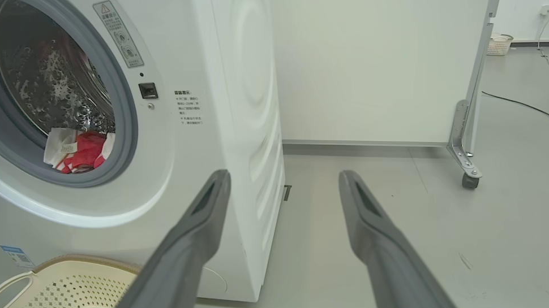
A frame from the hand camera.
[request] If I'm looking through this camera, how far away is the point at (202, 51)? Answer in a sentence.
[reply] Along the camera's viewing axis, the point at (202, 51) is 0.30 m out.
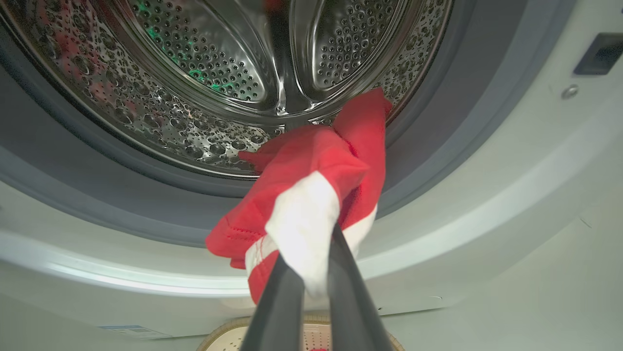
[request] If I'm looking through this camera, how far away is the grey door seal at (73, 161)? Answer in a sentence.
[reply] Along the camera's viewing axis, the grey door seal at (73, 161) is 0.15 m out.
